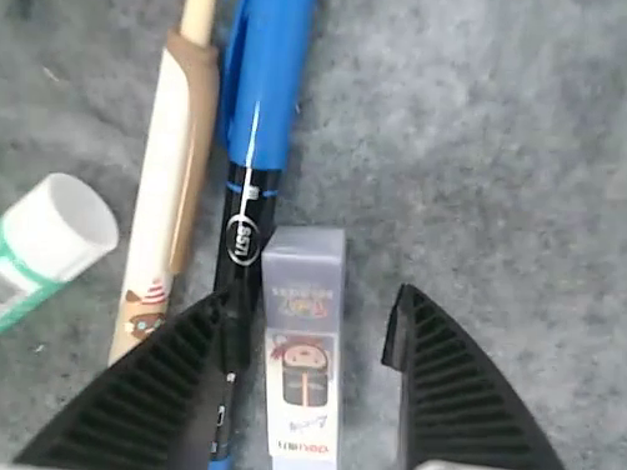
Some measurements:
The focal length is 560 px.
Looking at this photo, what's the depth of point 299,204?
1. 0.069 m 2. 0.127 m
2. 0.127 m
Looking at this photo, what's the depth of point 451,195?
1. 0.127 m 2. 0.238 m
1. 0.127 m
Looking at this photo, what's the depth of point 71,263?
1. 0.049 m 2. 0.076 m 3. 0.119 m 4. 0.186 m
3. 0.119 m
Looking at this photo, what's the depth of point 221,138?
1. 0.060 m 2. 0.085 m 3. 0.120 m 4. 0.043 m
3. 0.120 m
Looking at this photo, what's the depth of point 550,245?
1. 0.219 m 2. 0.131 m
2. 0.131 m
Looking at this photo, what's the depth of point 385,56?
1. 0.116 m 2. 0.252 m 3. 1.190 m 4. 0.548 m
1. 0.116 m
